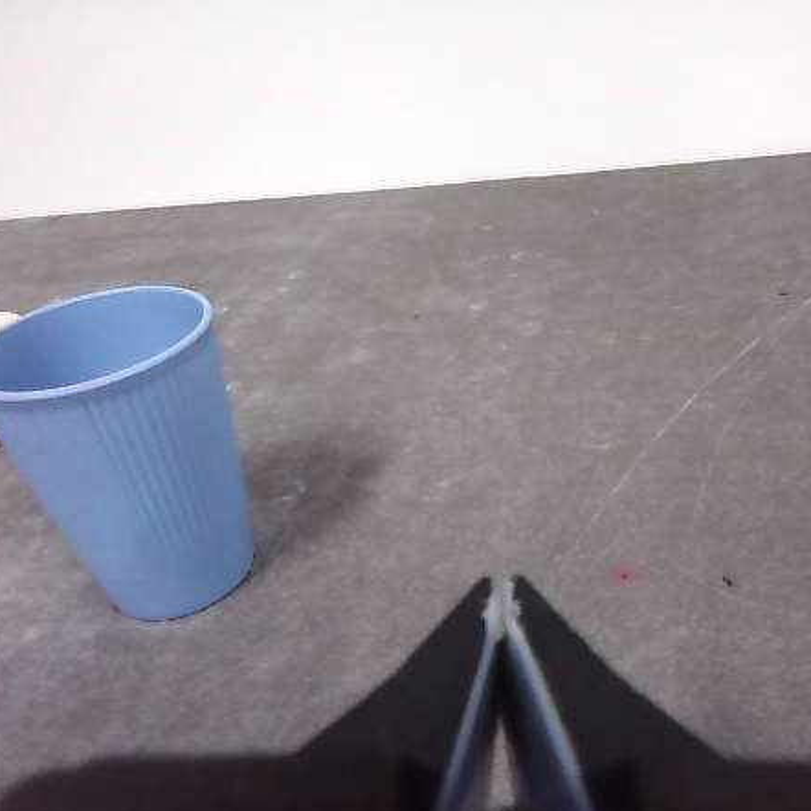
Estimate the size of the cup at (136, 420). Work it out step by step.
Actual span ≈ 11.9 cm
Edge pixels: (58, 303), (241, 578)
Span in pixels = √((241 - 58)² + (578 - 303)²) = 330 px
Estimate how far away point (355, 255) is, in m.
0.622
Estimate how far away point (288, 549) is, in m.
0.339
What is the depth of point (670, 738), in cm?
8.3
